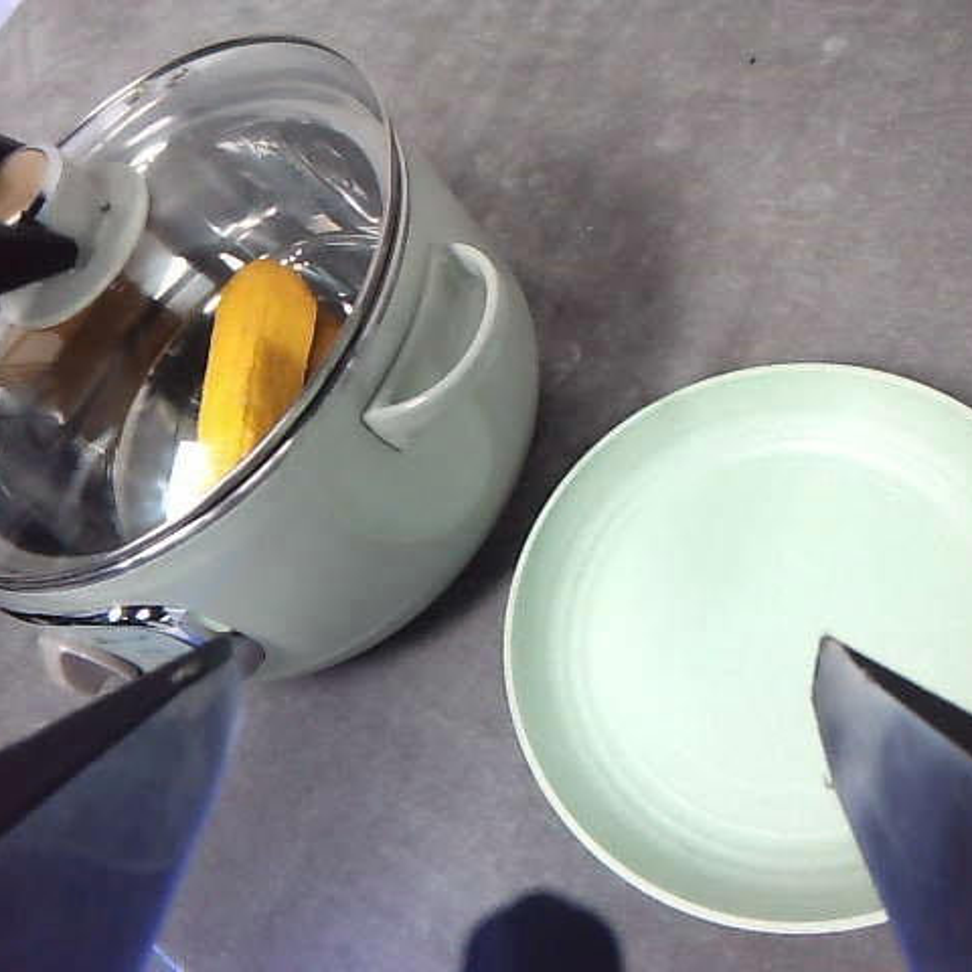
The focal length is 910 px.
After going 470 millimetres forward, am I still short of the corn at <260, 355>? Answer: No.
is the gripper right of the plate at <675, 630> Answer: No.
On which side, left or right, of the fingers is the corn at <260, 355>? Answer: Left.
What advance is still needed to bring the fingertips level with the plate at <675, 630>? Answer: About 192 millimetres.
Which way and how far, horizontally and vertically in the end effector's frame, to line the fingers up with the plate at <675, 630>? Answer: 57 millimetres right; 108 millimetres down.
